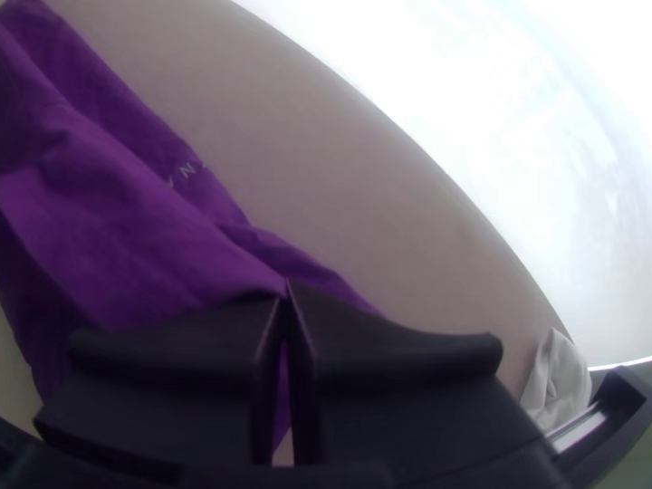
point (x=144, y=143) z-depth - 18.9 cm
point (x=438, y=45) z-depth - 33.5 cm
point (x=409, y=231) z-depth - 26.1 cm
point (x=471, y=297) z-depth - 26.8 cm
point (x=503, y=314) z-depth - 27.9 cm
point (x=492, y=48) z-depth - 30.1 cm
